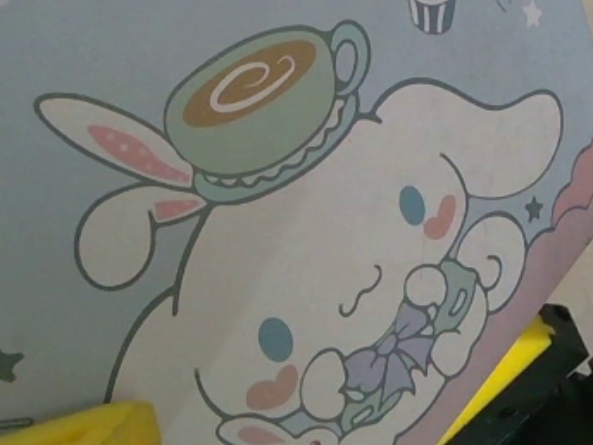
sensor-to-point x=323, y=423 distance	11.6 centimetres
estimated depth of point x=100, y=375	9.4 centimetres
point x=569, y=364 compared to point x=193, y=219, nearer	point x=193, y=219
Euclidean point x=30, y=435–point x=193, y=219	3.3 centimetres
